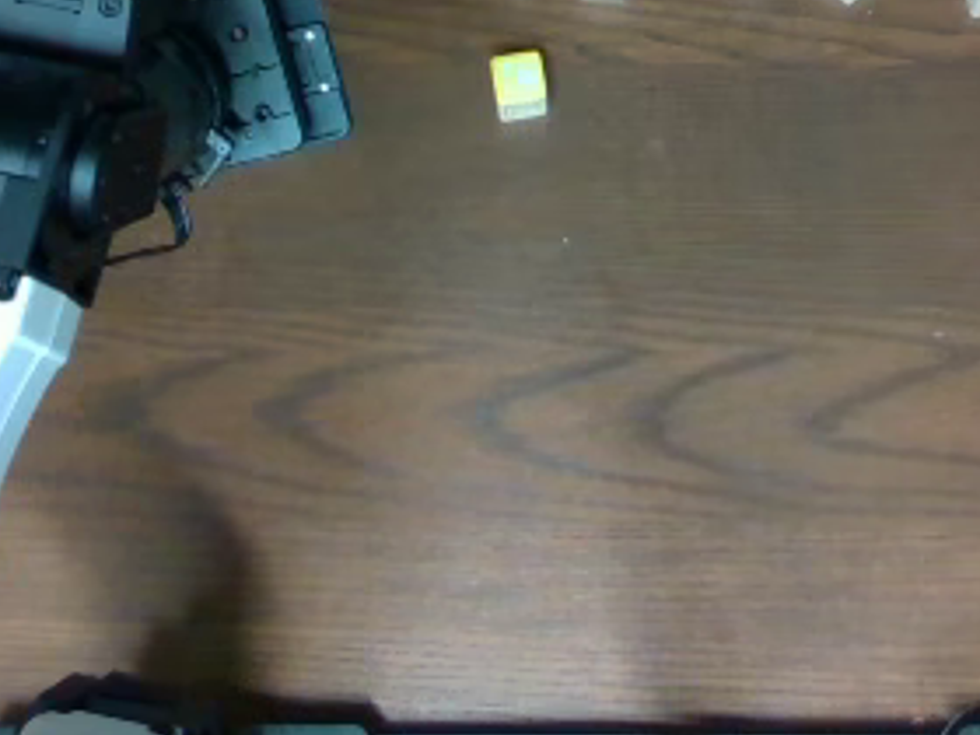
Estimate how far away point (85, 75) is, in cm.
43.9
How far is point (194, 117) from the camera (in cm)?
55.4
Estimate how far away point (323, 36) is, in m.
0.624
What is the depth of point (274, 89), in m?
0.606
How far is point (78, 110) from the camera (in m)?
0.432
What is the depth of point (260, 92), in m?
0.606
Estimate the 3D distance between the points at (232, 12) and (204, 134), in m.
0.054
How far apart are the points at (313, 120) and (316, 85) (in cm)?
1.4
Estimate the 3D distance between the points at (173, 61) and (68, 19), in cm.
7.4
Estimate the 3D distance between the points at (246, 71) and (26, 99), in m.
0.178
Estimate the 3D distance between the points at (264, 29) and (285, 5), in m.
0.028
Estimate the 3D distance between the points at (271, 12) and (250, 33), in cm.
1.1
